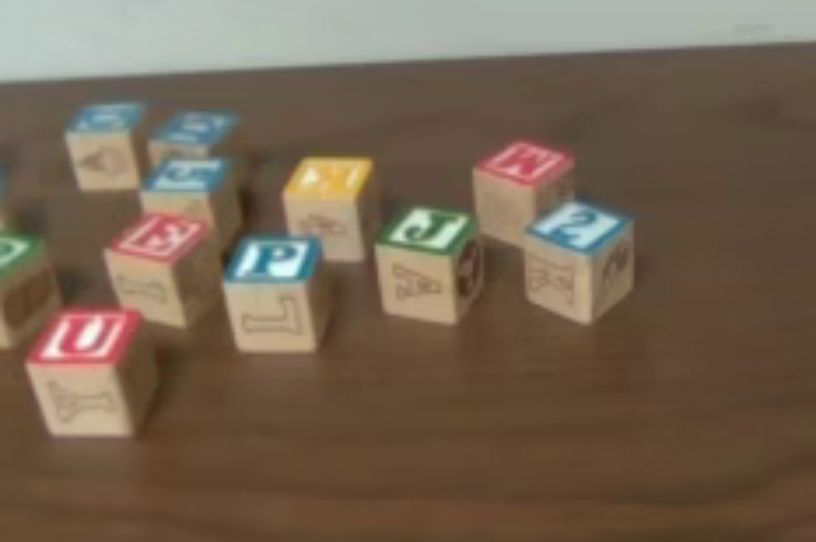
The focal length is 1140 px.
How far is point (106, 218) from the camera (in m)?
0.498
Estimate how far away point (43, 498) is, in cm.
35.1
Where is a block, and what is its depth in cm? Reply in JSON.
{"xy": [96, 372], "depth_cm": 36.0}
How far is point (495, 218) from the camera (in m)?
0.452
